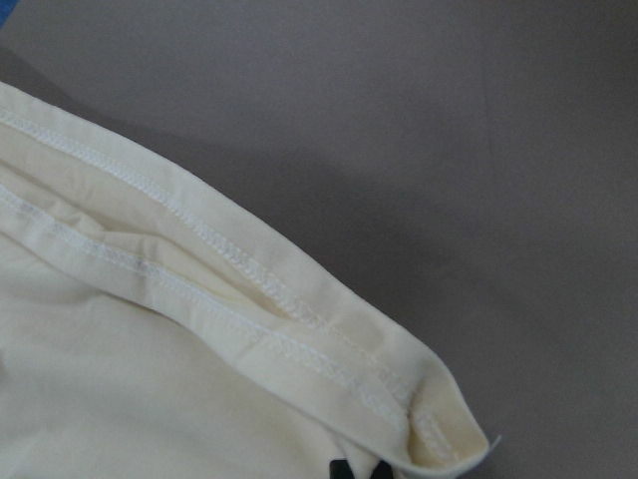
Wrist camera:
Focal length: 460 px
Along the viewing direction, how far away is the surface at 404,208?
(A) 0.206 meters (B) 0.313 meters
(A)
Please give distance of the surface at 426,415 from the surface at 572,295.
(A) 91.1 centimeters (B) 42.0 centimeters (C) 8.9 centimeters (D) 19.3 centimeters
(C)
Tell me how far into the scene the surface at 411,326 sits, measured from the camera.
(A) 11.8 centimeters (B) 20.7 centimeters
(B)
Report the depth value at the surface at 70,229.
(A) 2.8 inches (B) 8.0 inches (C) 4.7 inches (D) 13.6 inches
(B)
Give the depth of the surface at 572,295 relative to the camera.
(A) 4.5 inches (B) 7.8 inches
(B)
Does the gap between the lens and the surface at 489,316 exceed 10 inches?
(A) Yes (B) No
(B)
